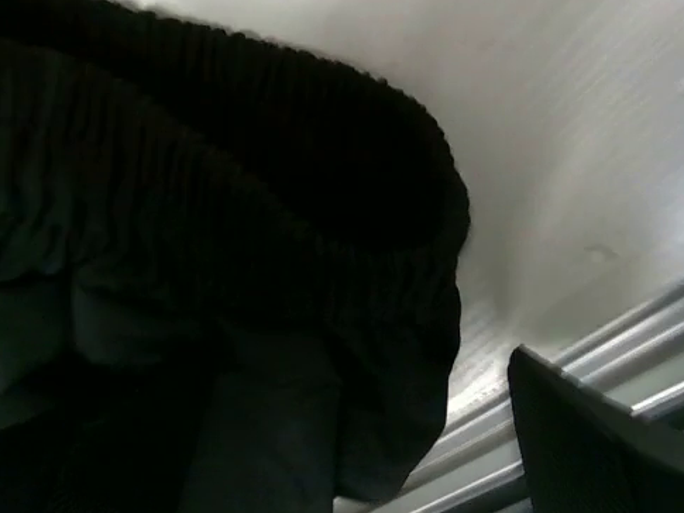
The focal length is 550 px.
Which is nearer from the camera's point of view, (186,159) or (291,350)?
(186,159)

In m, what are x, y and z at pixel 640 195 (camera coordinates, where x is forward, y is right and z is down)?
(0.110, 0.062, -0.013)

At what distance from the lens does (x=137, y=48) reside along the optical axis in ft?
0.304

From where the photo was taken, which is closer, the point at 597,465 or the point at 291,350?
the point at 597,465

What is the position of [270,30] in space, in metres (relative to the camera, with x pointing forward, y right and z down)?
(0.092, -0.011, -0.036)

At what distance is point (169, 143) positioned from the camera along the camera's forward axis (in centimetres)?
9.7

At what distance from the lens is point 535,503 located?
11.9 centimetres

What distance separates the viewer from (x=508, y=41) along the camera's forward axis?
0.091m

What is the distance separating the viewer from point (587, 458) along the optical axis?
0.088 m

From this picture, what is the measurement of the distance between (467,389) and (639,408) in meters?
0.062

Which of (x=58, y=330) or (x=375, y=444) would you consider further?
(x=375, y=444)

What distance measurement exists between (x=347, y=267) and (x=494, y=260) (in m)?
0.038

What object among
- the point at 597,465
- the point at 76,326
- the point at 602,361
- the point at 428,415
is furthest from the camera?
the point at 602,361

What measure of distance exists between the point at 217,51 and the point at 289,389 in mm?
70

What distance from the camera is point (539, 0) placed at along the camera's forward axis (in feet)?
0.282

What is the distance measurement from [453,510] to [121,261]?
0.193 metres

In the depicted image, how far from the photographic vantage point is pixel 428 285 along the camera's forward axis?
11.3cm

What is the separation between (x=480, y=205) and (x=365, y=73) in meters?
0.037

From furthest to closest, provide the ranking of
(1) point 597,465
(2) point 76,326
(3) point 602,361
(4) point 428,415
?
(3) point 602,361
(4) point 428,415
(2) point 76,326
(1) point 597,465

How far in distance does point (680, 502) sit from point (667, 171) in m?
0.070

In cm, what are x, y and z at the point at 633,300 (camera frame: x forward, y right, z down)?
(13.3, 7.3, 1.1)

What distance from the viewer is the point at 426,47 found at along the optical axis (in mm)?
92

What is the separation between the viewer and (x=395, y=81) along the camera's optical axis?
0.097 metres
